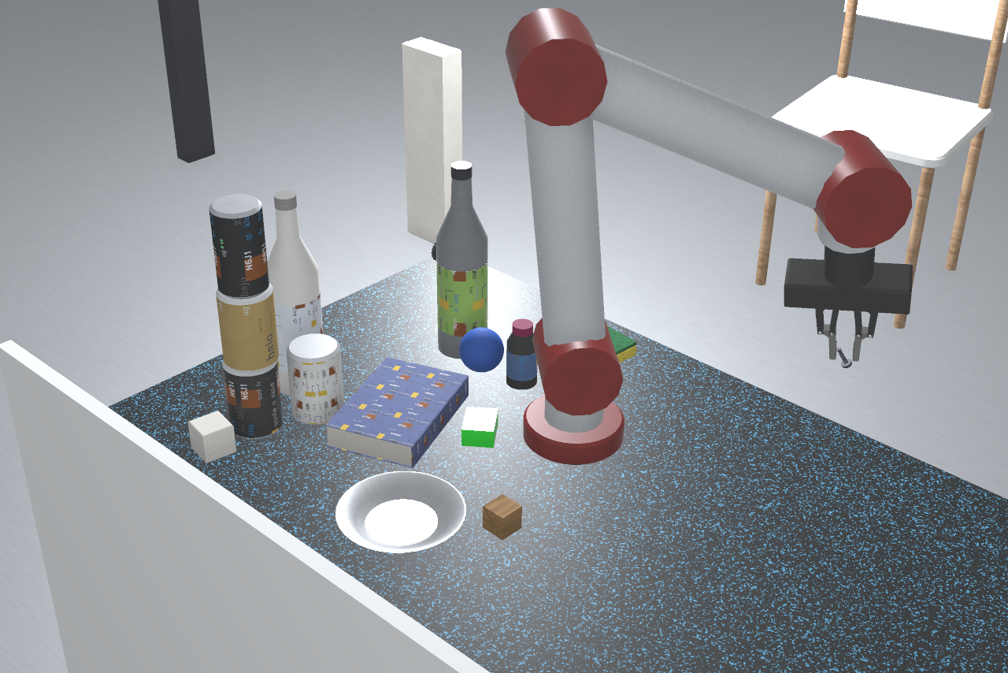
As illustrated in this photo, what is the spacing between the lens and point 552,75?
1504 millimetres

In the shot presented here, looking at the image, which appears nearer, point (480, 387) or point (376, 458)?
point (376, 458)

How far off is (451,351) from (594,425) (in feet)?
1.02

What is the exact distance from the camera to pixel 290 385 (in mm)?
1836

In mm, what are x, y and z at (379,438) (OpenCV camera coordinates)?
(-165, 136, 1767)

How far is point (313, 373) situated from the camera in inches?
71.04

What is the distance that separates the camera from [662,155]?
422.7cm

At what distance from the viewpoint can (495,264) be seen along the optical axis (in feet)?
11.74

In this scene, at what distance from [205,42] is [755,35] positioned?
2.16 meters

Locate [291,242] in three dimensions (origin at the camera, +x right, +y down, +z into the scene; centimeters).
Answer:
(-29.1, -12.9, 181.5)

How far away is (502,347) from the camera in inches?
77.04

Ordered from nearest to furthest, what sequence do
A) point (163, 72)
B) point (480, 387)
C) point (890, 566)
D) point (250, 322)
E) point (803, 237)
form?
point (890, 566) → point (250, 322) → point (480, 387) → point (803, 237) → point (163, 72)

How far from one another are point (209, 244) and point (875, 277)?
7.742ft

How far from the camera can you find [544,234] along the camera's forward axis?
1642 millimetres

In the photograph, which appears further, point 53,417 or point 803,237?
point 803,237

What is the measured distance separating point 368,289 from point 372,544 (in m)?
0.67

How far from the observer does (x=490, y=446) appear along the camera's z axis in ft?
5.94
